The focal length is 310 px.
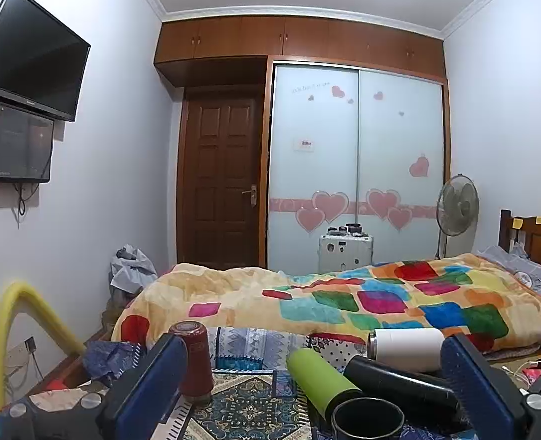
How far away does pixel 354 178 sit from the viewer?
2.313 m

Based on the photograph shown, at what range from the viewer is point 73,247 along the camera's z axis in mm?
1424

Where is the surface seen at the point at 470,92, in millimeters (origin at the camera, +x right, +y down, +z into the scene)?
(1482, -1036, 1839)

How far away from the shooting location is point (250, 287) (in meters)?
1.043

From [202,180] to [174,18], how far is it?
1622 mm

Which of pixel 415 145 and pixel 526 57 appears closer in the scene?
pixel 526 57

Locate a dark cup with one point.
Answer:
[366, 436]

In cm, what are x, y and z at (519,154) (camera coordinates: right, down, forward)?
(145.0, -43.6, 135.3)

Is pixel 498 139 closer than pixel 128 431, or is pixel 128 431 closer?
pixel 128 431

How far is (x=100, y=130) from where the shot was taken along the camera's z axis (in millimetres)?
1664

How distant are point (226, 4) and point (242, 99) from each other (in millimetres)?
1006

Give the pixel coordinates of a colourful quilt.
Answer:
(339, 301)

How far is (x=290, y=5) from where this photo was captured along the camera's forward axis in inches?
85.26

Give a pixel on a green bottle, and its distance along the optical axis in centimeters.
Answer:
[321,381], 37.7 centimeters

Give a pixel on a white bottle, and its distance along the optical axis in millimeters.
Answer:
(406, 348), 445 millimeters

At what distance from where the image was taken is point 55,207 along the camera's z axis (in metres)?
1.274

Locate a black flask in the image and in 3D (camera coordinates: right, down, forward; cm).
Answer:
(401, 388), at (17.6, 23.3, 34.8)

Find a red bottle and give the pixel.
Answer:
(191, 361)

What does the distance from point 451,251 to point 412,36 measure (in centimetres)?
194.4

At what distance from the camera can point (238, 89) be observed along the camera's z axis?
2.909 metres

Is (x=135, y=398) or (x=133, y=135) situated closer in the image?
(x=135, y=398)

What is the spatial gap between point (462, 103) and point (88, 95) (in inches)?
103.68

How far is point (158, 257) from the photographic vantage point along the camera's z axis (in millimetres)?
2727
